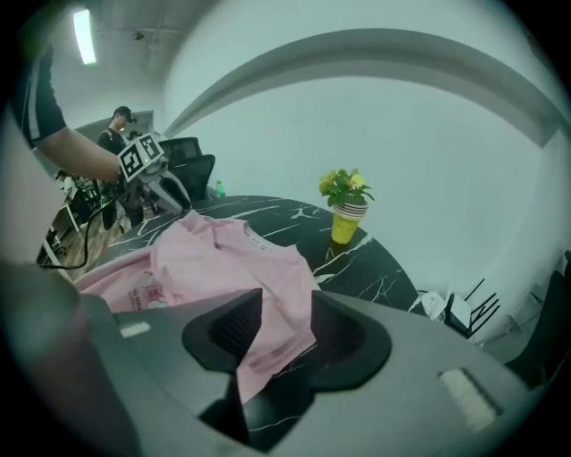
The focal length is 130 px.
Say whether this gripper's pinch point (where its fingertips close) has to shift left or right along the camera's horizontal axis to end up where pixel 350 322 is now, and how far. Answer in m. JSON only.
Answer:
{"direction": "right", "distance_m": 0.038}

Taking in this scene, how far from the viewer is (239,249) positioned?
26.0cm

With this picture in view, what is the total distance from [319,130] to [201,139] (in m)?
1.56

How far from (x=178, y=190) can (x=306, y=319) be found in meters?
0.39

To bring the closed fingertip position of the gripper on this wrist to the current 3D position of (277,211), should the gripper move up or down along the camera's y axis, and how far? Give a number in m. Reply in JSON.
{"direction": "up", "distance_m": 0.100}

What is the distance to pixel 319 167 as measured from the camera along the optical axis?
687 millimetres

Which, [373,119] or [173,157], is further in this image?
[173,157]

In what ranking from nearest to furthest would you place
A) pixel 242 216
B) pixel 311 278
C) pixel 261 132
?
1. pixel 311 278
2. pixel 242 216
3. pixel 261 132

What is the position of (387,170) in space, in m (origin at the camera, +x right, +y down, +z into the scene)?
(0.441, -0.242, 0.502)

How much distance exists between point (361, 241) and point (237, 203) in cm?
43.8

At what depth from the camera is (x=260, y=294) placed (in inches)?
3.73

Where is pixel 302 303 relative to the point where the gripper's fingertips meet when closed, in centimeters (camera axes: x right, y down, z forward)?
(2.7, 6.1, 7.2)

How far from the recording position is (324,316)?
80 mm

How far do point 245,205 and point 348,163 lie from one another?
517 mm

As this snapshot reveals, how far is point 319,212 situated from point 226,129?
119.7 cm

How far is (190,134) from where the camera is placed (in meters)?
1.47

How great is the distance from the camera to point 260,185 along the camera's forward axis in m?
1.00

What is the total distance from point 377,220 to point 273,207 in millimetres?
526

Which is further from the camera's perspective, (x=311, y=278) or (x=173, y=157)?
(x=173, y=157)

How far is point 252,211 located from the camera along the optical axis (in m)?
0.44

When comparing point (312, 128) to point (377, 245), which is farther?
point (312, 128)

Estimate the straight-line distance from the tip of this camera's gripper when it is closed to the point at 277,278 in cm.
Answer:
11.0

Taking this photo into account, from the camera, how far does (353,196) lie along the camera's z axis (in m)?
0.25

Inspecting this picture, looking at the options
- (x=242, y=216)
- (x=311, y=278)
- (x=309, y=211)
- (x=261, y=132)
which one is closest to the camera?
(x=311, y=278)

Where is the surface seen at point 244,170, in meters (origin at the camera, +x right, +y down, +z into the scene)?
(-0.372, -0.451, 1.053)

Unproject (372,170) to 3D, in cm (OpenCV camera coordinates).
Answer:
(38.5, -25.0, 54.3)

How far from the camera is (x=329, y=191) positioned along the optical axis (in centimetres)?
28.9
